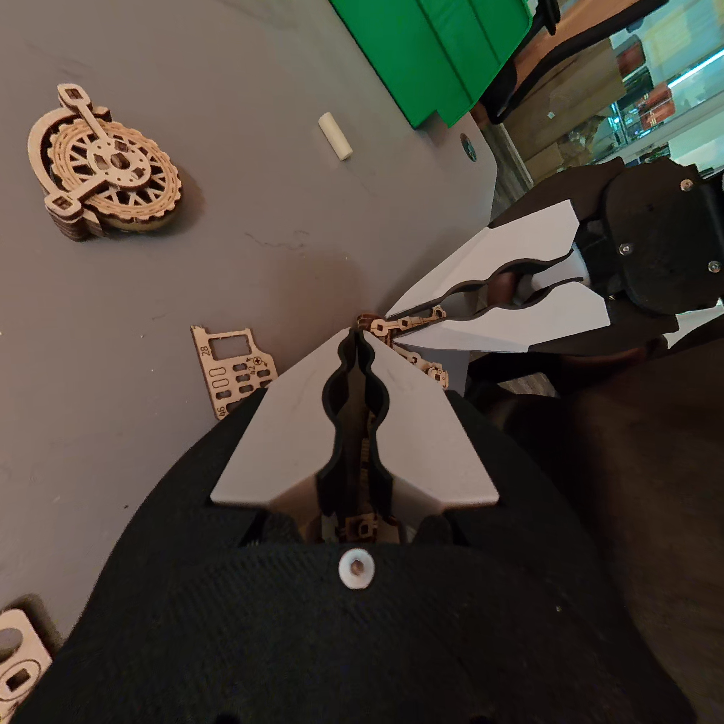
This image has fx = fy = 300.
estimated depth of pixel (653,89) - 343.5 cm.
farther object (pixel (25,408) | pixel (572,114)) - Pixel (572,114).
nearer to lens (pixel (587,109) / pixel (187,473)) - Pixel (187,473).
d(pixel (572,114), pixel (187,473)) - 461.7 cm.
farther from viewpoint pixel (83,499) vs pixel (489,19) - Pixel (489,19).
